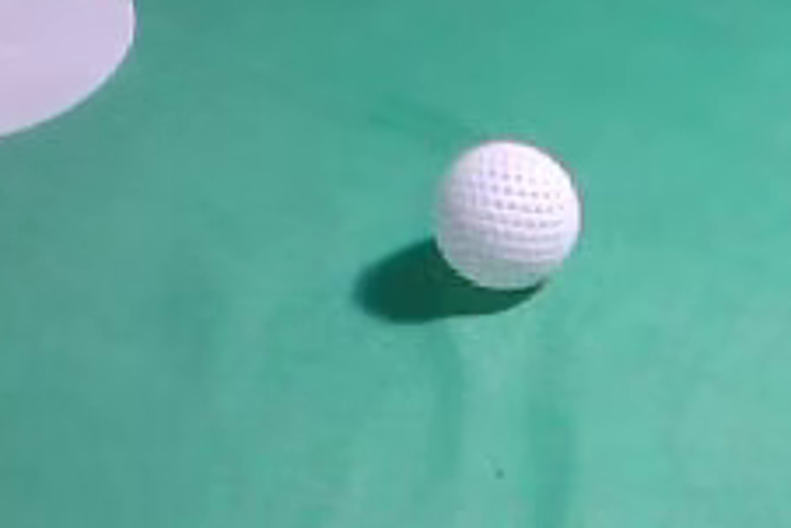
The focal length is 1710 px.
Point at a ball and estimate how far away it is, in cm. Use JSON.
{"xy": [502, 201], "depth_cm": 45.4}
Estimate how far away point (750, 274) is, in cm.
47.3
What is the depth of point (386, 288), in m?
0.49
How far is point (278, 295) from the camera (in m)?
0.49
